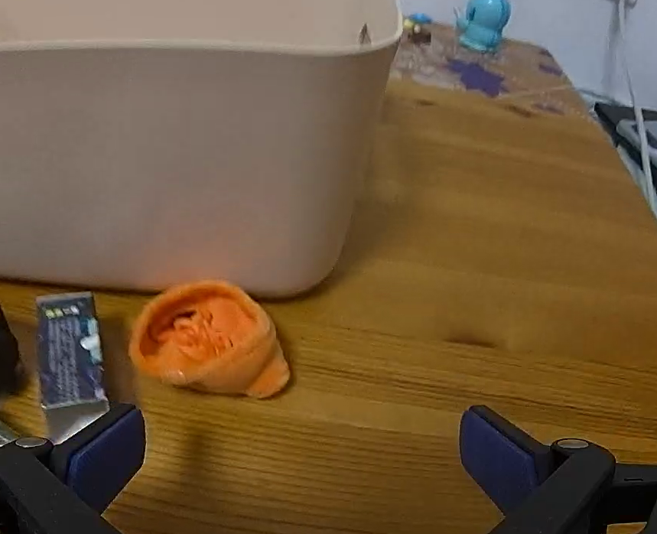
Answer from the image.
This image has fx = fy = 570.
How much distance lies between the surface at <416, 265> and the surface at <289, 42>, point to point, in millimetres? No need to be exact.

166 mm

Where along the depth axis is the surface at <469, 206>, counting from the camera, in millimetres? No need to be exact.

321 mm

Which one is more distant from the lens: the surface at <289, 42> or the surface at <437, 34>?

The surface at <437, 34>

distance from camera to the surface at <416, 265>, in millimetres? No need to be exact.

276 mm

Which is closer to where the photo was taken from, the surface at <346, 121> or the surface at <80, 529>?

The surface at <80, 529>

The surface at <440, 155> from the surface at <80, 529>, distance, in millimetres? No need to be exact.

333 mm

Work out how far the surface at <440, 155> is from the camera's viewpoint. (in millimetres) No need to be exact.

361 mm

